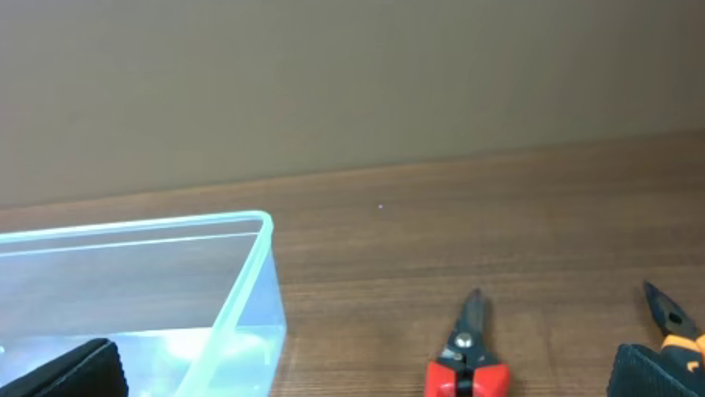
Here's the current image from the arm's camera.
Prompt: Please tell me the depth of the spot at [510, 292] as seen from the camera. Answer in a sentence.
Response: The camera is separated from the spot at [510, 292] by 15.0 in.

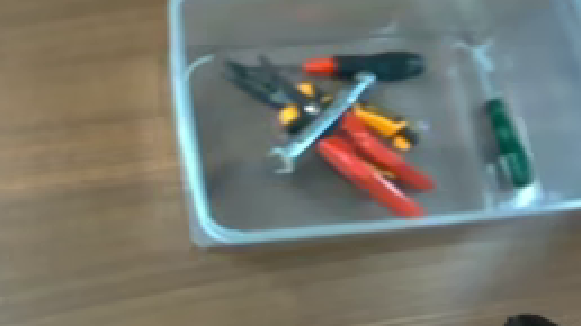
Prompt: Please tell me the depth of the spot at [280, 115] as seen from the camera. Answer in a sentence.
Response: The camera is separated from the spot at [280, 115] by 22.9 in.

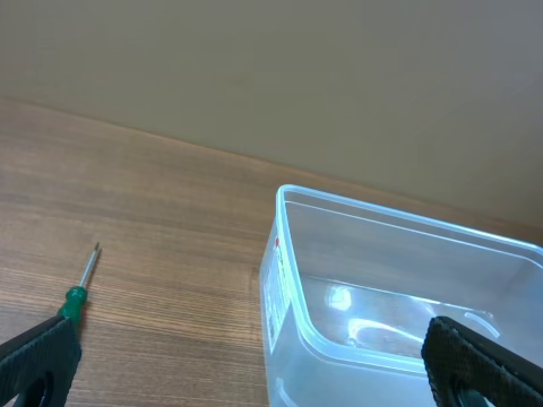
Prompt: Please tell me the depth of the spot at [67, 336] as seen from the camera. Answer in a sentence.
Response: The camera is separated from the spot at [67, 336] by 3.5 in.

